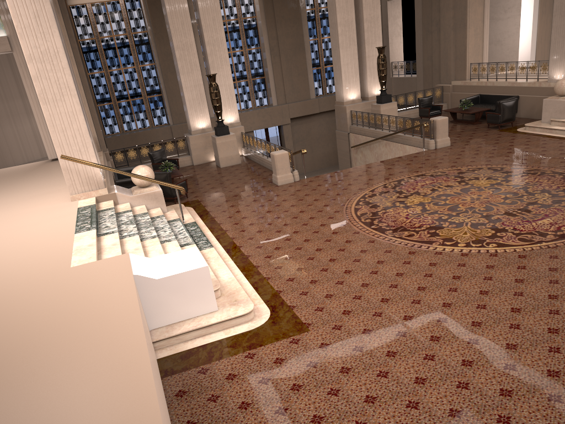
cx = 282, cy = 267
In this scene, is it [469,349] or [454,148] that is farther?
[454,148]

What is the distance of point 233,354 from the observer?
19.0 ft

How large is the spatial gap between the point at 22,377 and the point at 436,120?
1259 cm

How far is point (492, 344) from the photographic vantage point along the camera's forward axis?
17.2ft

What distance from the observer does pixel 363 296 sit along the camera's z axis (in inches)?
261

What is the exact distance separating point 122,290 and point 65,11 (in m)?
12.4

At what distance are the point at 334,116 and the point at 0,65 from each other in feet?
50.5

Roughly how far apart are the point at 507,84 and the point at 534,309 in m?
13.6

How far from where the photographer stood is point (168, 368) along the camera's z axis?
5.71m

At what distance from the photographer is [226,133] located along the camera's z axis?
15.5 metres

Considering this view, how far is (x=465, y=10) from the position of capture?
17796 mm

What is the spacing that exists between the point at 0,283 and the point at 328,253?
4.81 metres

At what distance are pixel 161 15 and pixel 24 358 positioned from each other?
20390 mm

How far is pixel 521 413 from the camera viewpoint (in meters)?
4.30

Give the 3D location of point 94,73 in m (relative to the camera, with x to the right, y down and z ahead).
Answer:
(-8.26, -8.56, 21.38)

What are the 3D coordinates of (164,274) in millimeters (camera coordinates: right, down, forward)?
(-1501, 87, 6195)

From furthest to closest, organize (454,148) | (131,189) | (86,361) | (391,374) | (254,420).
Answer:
(454,148) → (131,189) → (391,374) → (254,420) → (86,361)

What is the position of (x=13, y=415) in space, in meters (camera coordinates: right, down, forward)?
(-2.05, 1.13, 3.70)

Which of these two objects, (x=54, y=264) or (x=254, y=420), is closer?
(x=254, y=420)

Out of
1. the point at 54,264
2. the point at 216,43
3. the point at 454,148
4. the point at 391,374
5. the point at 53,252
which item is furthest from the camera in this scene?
the point at 216,43

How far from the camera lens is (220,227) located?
33.4ft

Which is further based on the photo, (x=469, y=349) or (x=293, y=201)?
(x=293, y=201)

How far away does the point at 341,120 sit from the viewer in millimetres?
18505
